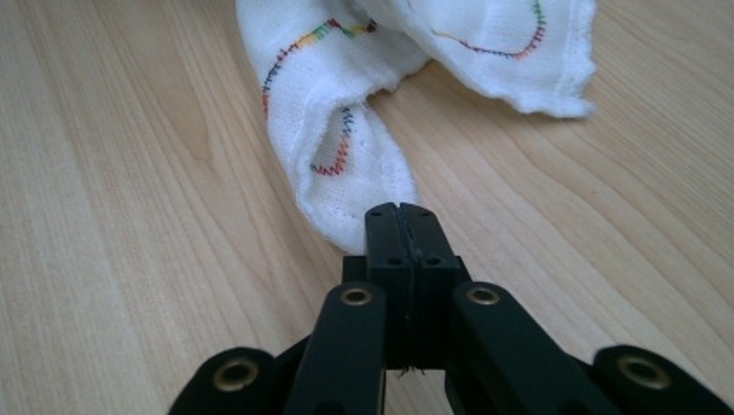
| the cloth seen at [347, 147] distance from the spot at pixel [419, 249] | 45 millimeters |
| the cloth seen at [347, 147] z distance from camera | 113 millimeters |
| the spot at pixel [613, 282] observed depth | 126 millimeters |
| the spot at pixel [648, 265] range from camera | 130 millimeters |
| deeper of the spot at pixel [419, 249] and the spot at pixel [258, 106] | the spot at pixel [258, 106] |
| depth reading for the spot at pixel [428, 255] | 78 millimeters |
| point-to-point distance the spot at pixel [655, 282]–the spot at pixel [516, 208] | 52 millimeters |
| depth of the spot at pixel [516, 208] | 137 millimeters |
